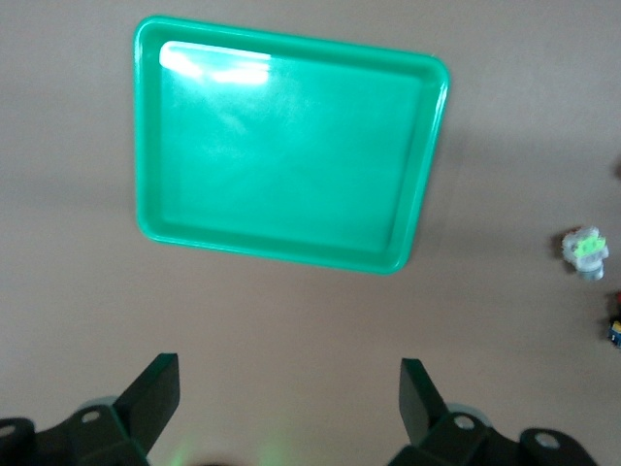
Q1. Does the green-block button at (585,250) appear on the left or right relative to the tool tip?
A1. With the gripper as reference, the green-block button at (585,250) sits to the right.

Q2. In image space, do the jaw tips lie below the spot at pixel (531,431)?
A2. No.

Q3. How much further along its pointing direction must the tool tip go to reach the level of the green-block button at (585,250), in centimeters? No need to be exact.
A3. Measured along the approach axis, the fingertips are short of the green-block button at (585,250) by 29 cm.

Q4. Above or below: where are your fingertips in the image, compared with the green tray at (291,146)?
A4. The fingertips appear below the green tray at (291,146) in the image.

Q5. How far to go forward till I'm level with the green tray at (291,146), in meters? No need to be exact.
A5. Moving straight along its axis, the tool tip reaches the level of the green tray at (291,146) after 0.29 m.

